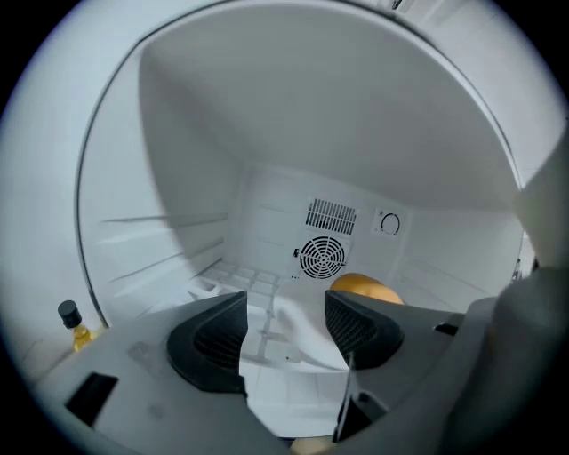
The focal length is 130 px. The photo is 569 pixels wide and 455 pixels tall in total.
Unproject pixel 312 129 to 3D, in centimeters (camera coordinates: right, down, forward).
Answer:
(2.2, -8.2, 9.7)

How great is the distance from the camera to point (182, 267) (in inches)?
4.63

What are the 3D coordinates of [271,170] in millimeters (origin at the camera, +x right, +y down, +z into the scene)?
(-24, -93, 209)

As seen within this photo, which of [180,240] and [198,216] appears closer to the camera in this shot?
[180,240]

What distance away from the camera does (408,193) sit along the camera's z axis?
15.5 centimetres

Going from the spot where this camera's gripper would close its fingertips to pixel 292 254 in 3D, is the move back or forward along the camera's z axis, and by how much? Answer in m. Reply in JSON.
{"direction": "forward", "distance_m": 0.115}

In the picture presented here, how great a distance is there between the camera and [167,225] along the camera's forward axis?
0.292 ft

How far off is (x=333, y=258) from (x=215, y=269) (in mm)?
192

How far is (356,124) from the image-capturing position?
7.5cm

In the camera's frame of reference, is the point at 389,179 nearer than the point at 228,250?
Yes

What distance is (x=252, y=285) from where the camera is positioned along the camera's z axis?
176 mm

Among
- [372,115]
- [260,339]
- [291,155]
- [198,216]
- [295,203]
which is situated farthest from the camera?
[295,203]

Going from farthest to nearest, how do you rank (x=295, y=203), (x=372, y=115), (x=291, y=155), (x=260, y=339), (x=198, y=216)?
(x=295, y=203) → (x=291, y=155) → (x=198, y=216) → (x=260, y=339) → (x=372, y=115)

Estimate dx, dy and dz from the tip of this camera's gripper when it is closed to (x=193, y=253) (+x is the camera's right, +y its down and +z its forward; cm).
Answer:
(-11.4, -2.2, 2.3)

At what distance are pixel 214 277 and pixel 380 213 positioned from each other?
11.35 inches

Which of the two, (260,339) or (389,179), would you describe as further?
(389,179)

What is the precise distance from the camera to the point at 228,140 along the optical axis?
126 mm

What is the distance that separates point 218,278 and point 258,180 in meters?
0.161

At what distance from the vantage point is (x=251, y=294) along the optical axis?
0.156 m

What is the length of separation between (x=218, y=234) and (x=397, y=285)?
333 millimetres

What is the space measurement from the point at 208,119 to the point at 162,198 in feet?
0.236

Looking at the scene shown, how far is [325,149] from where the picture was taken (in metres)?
0.129

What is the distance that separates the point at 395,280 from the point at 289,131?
31.1 cm

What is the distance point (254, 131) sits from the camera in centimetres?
11.7

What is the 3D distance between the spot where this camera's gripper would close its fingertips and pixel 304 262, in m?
0.117

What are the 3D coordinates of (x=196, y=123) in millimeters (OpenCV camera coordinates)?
(-70, -80, 77)

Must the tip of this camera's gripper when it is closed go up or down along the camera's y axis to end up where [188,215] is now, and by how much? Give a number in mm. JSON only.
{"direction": "up", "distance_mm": 64}
